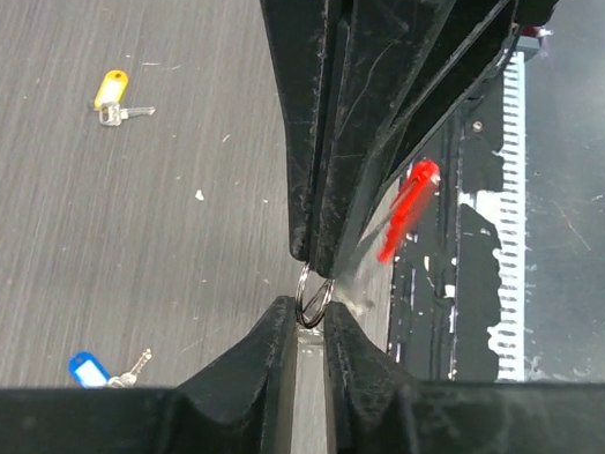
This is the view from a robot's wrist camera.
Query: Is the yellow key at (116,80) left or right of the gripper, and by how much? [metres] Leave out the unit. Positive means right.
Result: -0.197
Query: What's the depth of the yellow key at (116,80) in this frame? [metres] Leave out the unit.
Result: 0.498
